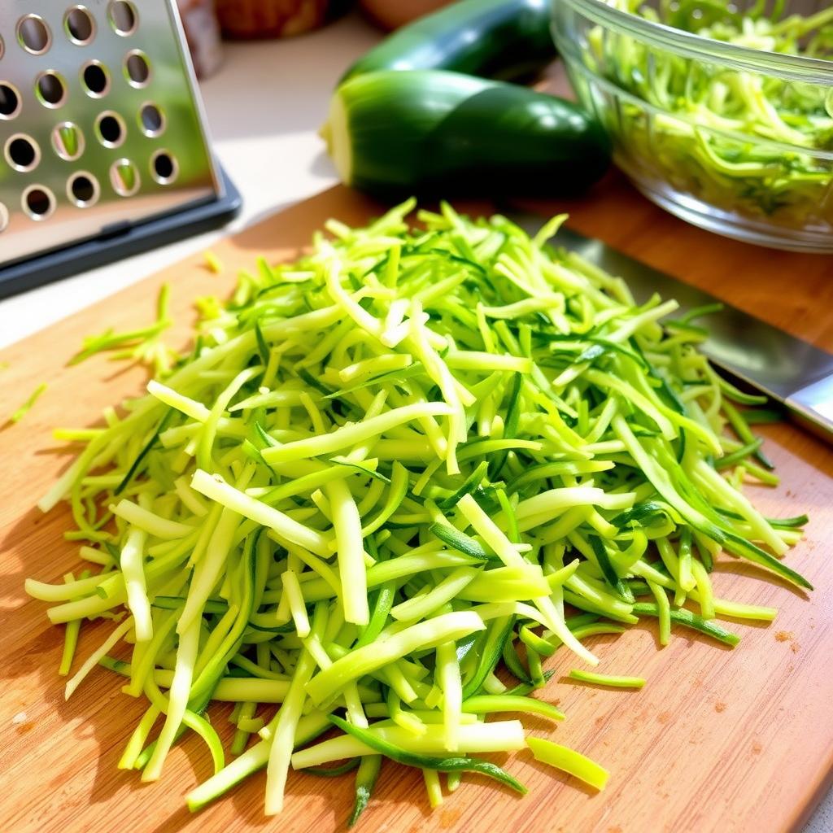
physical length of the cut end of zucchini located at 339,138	4.9 cm
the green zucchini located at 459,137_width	6.3 cm
